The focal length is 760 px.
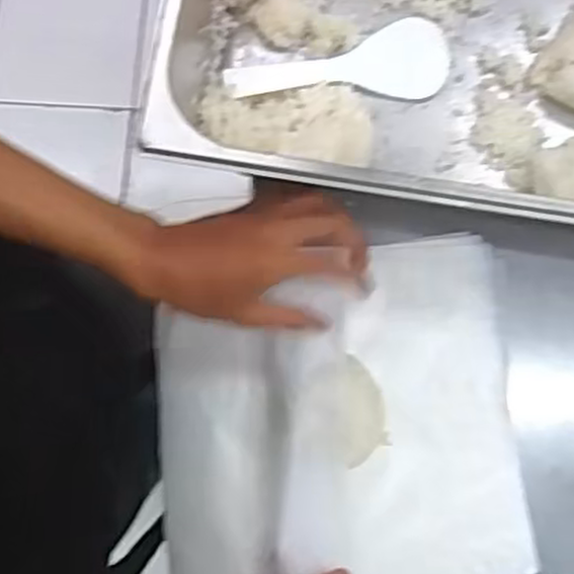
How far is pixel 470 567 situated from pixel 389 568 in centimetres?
5.9

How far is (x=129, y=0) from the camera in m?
1.581

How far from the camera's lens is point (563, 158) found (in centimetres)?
58.5

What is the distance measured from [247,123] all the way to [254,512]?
0.950ft

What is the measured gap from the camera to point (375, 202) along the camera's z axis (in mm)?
620

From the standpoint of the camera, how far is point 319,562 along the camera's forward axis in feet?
1.838

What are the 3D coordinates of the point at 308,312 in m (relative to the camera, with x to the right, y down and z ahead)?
(0.016, 0.016, 0.552)

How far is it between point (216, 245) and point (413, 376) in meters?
0.201

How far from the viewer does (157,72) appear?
1.597 feet

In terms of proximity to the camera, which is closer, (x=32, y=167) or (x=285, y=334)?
(x=32, y=167)

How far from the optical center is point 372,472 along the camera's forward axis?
0.594m

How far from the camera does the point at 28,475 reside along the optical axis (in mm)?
496

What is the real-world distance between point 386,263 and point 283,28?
212 mm

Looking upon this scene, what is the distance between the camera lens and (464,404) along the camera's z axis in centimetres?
60.6

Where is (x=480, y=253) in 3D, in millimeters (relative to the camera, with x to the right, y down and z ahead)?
(157, -29, 610)

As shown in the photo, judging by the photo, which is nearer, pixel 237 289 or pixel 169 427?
pixel 237 289

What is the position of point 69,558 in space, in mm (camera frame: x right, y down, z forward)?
(-126, 155, 484)

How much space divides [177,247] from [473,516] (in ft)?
0.980

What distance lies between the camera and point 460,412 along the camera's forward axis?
23.83 inches

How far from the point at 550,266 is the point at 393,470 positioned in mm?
202
